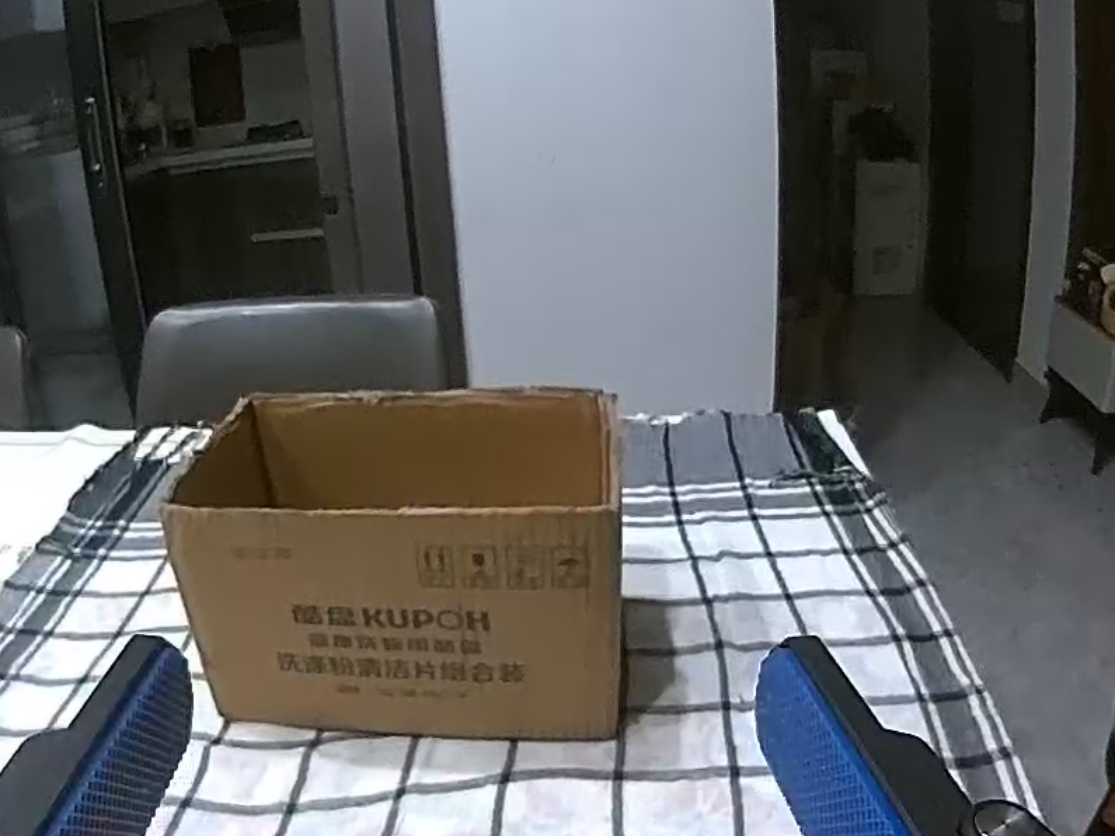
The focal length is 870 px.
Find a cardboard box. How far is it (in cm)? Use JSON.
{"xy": [379, 561], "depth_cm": 41.3}
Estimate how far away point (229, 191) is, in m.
3.554
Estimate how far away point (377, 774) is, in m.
0.440
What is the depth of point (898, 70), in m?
3.191
